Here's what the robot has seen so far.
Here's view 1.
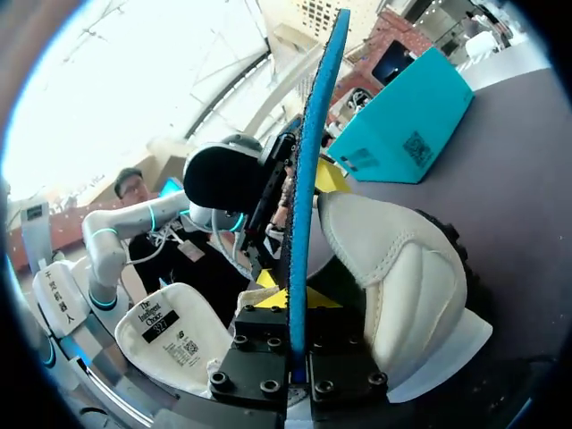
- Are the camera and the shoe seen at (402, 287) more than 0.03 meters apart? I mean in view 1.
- Yes
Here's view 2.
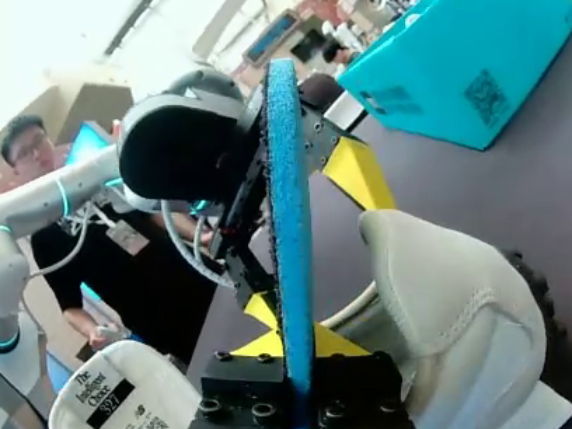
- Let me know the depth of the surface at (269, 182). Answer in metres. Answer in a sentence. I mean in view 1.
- The camera is 0.19 meters from the surface at (269, 182).
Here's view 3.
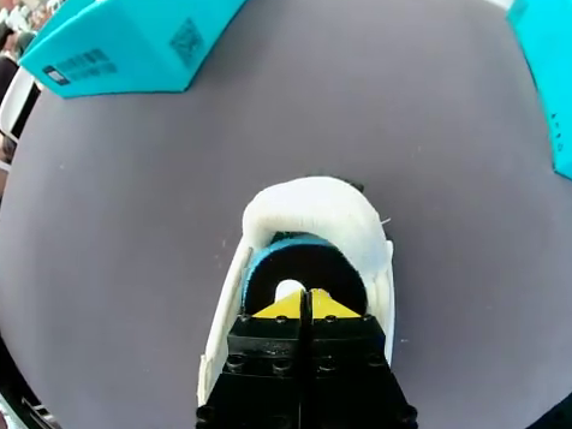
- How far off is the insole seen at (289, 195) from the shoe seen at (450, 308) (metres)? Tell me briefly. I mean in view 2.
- Estimated: 0.05 meters.
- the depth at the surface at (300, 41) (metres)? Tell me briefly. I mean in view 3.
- About 0.22 meters from the camera.
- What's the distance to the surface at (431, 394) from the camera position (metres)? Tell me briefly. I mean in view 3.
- Estimated at 0.14 meters.
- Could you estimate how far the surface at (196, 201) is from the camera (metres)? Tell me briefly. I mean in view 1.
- About 0.18 meters from the camera.
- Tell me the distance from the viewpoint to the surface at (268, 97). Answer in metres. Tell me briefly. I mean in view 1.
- 6.10 meters.
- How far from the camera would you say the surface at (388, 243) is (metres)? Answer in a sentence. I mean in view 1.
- The camera is 0.06 meters from the surface at (388, 243).
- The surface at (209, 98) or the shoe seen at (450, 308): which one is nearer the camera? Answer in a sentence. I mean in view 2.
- The nearer one is the shoe seen at (450, 308).
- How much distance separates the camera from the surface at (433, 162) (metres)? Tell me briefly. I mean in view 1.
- 0.24 meters or so.
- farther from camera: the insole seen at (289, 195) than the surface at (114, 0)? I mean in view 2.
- No
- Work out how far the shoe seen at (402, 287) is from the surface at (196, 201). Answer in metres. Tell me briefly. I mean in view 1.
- ~0.19 meters
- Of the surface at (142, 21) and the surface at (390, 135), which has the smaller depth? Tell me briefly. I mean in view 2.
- Going with the surface at (390, 135).
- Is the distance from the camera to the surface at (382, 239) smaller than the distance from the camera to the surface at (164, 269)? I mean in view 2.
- Yes
